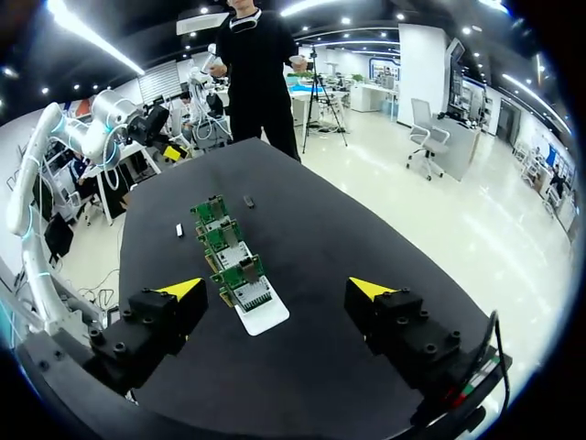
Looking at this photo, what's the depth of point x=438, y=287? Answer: About 27.6 cm
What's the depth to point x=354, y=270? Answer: About 34.7 cm
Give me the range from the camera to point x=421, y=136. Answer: About 176.4 cm
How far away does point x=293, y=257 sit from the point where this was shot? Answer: About 39.0 cm
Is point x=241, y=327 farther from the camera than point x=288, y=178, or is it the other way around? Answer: Point x=288, y=178
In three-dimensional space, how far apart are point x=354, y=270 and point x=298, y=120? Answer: About 308.2 cm
